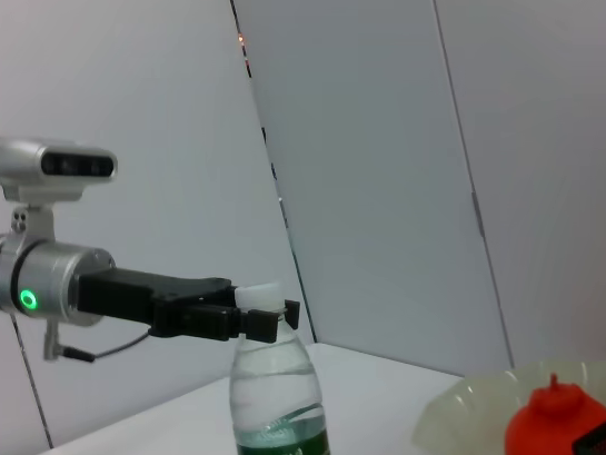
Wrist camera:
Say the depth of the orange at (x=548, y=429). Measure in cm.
roughly 50.5 cm
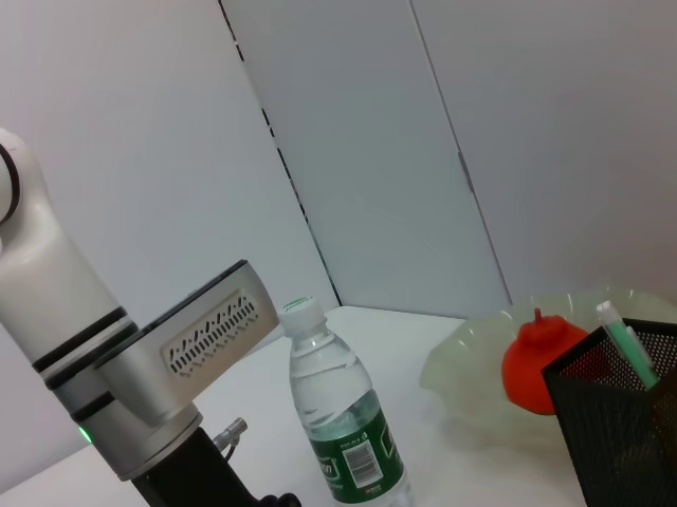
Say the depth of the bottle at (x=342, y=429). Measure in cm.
roughly 46.1 cm
